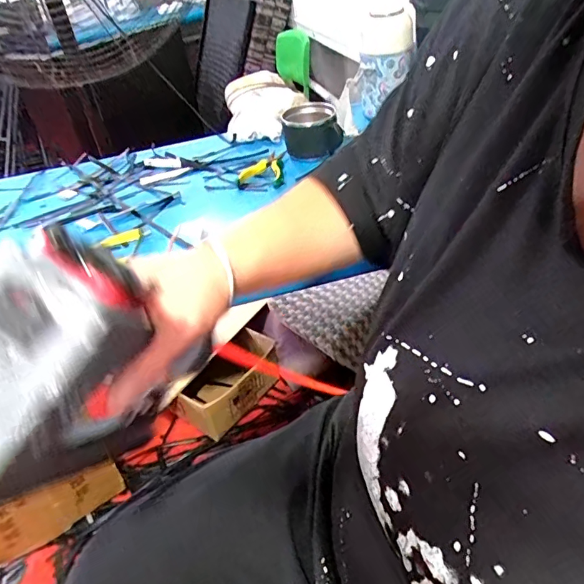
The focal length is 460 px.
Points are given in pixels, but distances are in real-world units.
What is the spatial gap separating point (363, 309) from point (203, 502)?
760 mm

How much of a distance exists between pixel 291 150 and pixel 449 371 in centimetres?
75.8

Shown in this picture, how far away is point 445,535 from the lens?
0.672ft

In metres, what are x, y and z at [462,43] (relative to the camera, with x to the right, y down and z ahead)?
(0.094, -0.138, 0.255)

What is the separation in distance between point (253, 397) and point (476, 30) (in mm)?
895

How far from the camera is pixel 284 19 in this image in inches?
82.89

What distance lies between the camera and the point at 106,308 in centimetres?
18.9

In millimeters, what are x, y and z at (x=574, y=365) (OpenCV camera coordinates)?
(106, 28, 172)

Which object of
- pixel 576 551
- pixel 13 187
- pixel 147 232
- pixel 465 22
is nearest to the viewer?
pixel 576 551

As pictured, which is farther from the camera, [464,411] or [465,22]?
[465,22]

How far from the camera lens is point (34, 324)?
0.610 ft

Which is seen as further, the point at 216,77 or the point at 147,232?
the point at 216,77

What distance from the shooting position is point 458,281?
0.23 metres

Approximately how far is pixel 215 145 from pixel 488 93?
0.89 meters

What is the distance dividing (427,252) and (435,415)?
8.6 cm

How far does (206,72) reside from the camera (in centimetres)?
245.5

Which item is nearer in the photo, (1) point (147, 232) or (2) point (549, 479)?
(2) point (549, 479)

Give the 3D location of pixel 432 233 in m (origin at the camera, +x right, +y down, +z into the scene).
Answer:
(0.076, -0.032, 0.248)

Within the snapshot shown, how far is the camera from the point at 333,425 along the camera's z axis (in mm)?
412

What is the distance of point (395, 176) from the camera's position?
33.9 cm

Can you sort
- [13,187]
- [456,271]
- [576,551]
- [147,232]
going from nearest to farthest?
[576,551] < [456,271] < [147,232] < [13,187]

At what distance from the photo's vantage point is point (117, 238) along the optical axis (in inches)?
29.02

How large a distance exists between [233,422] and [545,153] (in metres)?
0.92
